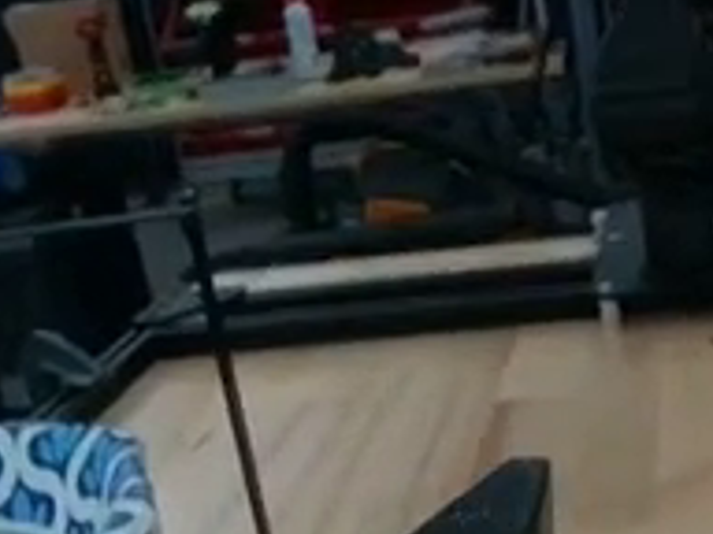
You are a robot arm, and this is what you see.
> Of the point at (510, 320) and the point at (306, 446), which one is farther from the camera?
[A] the point at (306, 446) [B] the point at (510, 320)
[B]
> Would you say the point at (276, 150) or the point at (629, 495) is farther from the camera?
[A] the point at (629, 495) [B] the point at (276, 150)
[B]
> What distance is the point at (573, 361) from the camera at?
[A] 323.2cm [B] 71.6cm [C] 152.1cm [D] 686.9cm
[B]
